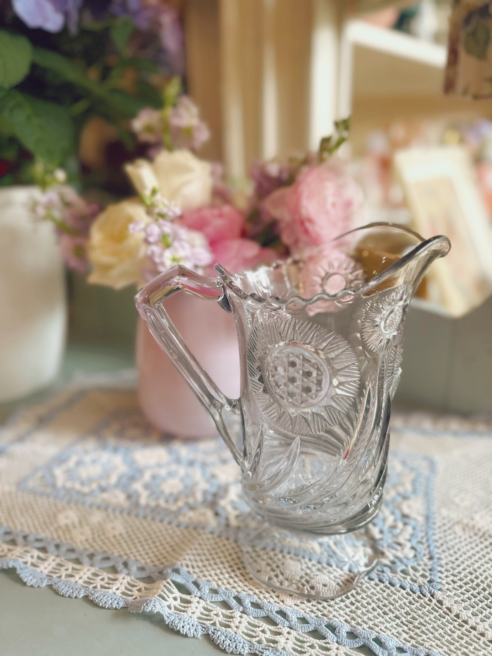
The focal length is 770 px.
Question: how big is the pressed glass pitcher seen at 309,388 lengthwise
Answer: 164 mm

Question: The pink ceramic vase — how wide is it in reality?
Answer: 85 mm

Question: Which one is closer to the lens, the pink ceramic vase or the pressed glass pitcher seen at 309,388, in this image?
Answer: The pressed glass pitcher

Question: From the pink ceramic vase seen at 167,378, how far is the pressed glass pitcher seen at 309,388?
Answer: 147 mm

